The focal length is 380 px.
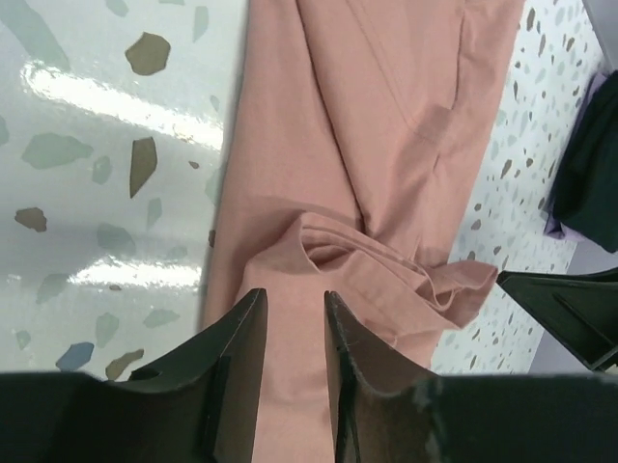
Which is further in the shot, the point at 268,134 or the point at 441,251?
the point at 441,251

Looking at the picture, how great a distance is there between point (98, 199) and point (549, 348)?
0.811m

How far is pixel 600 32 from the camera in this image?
45.9cm

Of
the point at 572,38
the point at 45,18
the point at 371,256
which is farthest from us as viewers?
the point at 572,38

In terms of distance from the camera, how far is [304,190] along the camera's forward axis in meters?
0.220

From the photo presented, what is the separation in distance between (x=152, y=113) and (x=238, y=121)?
4.0 cm

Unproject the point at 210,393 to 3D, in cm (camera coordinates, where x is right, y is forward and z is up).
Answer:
(-1.8, 6.4, -2.7)

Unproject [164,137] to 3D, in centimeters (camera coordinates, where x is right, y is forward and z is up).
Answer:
(-6.6, 16.5, 4.3)

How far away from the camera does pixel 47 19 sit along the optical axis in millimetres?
129

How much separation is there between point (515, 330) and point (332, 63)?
21.17 inches

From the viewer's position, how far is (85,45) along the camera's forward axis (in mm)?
138

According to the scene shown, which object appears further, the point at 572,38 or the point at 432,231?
the point at 572,38

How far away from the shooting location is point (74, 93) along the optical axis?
140 mm

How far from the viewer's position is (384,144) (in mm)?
243

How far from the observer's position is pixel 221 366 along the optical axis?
76 millimetres

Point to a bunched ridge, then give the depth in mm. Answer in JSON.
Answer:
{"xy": [386, 265], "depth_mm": 239}

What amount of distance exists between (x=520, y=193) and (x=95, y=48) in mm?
444

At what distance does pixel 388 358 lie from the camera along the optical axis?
0.267 feet
